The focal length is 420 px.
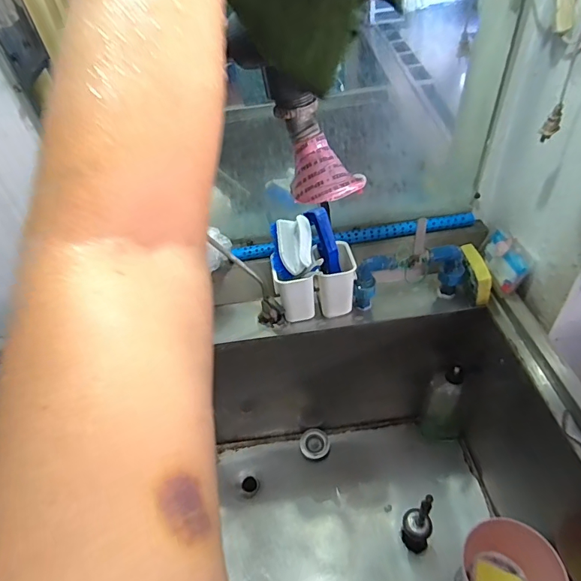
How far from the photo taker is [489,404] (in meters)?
0.869

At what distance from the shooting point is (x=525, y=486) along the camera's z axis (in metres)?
0.815

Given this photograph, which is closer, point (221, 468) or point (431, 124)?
point (221, 468)

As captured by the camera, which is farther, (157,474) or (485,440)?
(485,440)

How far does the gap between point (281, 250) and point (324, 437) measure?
0.535 meters

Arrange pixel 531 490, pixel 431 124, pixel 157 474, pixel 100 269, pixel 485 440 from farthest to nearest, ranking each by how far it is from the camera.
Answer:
pixel 431 124 → pixel 485 440 → pixel 531 490 → pixel 100 269 → pixel 157 474

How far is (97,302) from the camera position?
0.456 ft

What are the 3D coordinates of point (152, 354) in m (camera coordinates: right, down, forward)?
(-0.046, 0.021, 0.139)

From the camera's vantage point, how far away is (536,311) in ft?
2.465

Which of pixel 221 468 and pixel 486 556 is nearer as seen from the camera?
pixel 486 556

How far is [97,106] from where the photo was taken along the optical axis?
0.495 feet

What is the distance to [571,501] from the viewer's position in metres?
0.669

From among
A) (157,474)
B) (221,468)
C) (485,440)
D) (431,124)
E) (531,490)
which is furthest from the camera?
(431,124)

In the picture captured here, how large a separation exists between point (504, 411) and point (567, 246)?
35.9 cm

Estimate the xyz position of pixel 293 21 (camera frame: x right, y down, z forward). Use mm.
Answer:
(2, -185, 289)

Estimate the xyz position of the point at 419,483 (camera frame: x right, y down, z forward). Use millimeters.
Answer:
(295, 441, 962)

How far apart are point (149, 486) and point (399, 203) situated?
0.787 m

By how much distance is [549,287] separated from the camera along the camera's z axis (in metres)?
0.705

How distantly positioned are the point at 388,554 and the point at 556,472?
0.382m

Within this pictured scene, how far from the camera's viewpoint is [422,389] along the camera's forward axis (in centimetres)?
98.6

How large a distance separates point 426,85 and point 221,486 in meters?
2.039

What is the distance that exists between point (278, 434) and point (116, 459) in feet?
3.293

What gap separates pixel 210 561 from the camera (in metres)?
0.122
